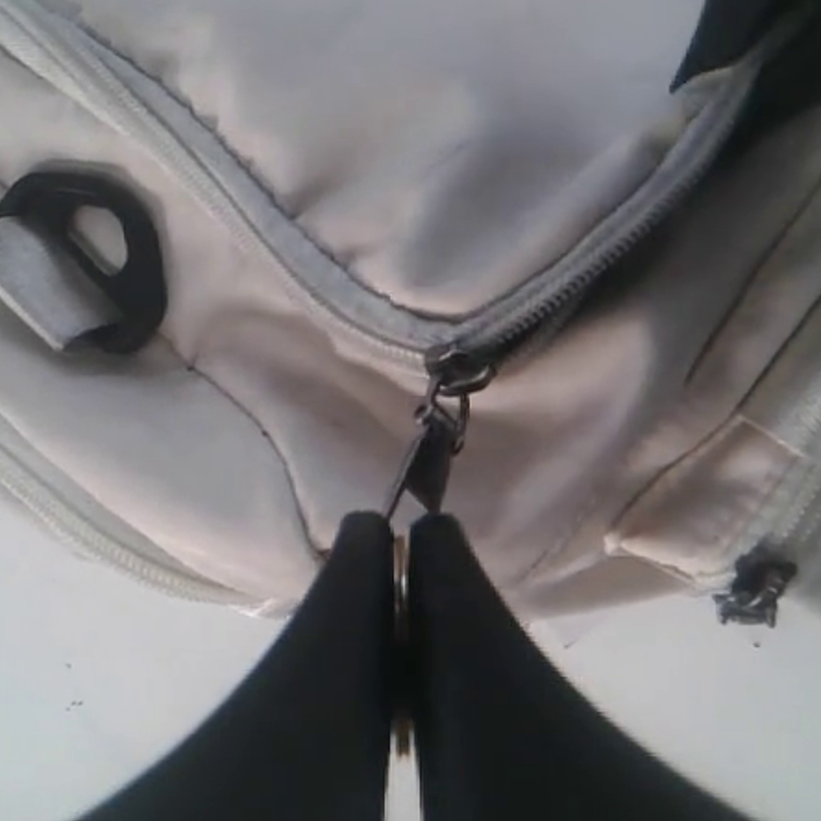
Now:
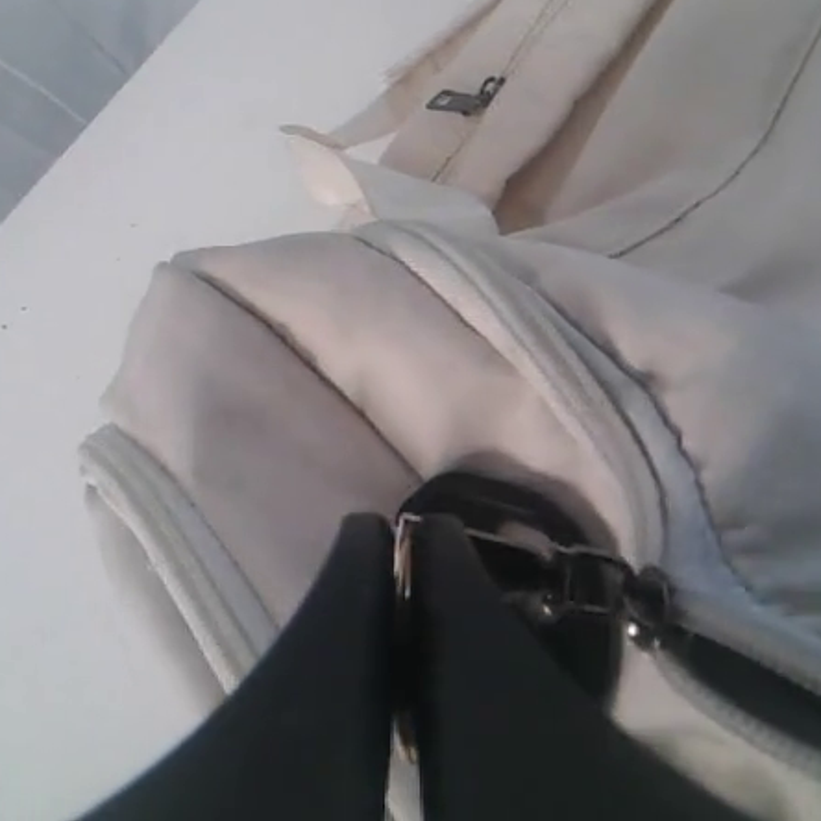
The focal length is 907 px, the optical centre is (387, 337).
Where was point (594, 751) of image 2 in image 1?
on the gripper
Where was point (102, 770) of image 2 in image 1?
out of view
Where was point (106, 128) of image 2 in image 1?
out of view
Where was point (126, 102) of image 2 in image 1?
out of view
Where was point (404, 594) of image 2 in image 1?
on the gripper
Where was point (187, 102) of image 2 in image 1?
out of view
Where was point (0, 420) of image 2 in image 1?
out of view
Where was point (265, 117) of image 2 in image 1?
out of view
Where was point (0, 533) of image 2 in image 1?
out of view
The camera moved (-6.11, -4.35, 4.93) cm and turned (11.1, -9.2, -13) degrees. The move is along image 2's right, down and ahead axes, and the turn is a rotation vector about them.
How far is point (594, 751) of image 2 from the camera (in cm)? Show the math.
Same point in image 1: it moves with the camera, so can't triangulate
Depth by eye: about 6.8 cm
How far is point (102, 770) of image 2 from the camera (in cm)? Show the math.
Same point in image 1: out of view, so can't triangulate
Depth by eye: about 39.4 cm
